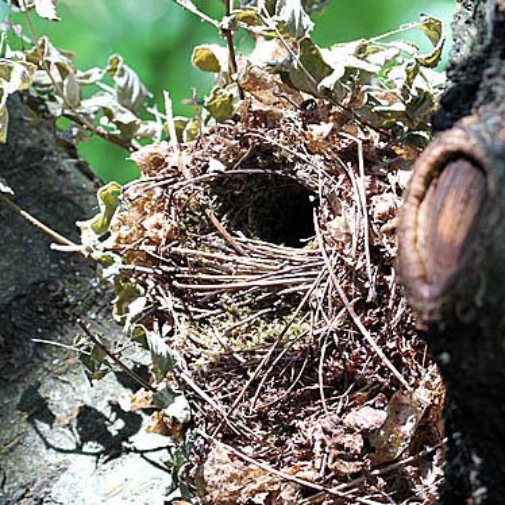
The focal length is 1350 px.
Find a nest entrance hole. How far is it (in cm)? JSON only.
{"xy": [272, 209], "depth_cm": 54.6}
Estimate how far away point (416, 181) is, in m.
0.34
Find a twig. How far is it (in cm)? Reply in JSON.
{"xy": [297, 478], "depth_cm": 45.9}
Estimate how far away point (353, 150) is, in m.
0.51
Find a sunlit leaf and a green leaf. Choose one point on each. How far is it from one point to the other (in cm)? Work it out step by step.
Sunlit leaf: at (435, 38), depth: about 51.8 cm
Green leaf: at (104, 214), depth: about 53.1 cm
Difference in the image plane: about 14.4 cm
Depth difference = 53.1 - 51.8 = 1.3 cm
Straight-line distance = sqrt(difference in the image plane^2 + depth difference^2) = sqrt(14.4^2 + 1.3^2) = 14.5 cm
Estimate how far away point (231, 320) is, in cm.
50.4
